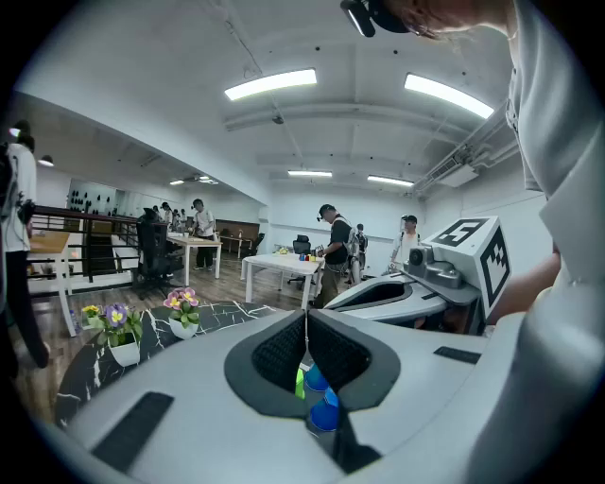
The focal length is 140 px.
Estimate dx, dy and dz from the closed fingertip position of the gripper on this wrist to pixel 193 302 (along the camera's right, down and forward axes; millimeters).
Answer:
(-317, 120, 214)

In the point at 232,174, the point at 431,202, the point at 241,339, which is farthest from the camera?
the point at 431,202

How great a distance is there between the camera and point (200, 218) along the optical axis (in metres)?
2.663

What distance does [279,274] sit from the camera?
12.132 ft

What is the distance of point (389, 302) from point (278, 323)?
0.302 feet

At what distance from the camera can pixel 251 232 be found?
4.933 meters

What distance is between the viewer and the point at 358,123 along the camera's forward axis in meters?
2.091

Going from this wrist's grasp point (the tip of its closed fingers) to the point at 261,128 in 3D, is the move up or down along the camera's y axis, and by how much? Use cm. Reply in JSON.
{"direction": "up", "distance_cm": 245.0}

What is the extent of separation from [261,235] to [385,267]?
14.137ft

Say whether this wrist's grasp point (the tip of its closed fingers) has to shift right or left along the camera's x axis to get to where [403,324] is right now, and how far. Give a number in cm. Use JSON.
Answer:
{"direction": "right", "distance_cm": 6.6}

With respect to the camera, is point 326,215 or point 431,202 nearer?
point 326,215

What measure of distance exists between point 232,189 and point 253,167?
996 millimetres

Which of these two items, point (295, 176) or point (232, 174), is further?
point (295, 176)

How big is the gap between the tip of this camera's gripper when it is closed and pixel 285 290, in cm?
282.4

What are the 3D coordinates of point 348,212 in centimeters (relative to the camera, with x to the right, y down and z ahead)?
(146.0, -92.7, 453.9)

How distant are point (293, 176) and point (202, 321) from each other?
4925mm

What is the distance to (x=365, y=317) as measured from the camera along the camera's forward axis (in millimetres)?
96

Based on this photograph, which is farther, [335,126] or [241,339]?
[335,126]

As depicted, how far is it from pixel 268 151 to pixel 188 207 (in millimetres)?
4167

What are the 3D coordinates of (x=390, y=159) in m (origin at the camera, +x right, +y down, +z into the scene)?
(2.154, -2.014, 2.948)

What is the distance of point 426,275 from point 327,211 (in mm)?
1963

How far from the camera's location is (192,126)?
5.664 feet

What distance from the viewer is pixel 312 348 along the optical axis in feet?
0.309

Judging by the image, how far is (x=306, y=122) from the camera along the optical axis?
2296 mm

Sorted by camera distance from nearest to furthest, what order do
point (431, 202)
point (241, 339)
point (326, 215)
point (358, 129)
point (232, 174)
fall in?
1. point (241, 339)
2. point (326, 215)
3. point (358, 129)
4. point (232, 174)
5. point (431, 202)

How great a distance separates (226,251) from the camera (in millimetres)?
5283

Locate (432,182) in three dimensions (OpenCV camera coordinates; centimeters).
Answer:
(359.9, -161.3, 304.5)
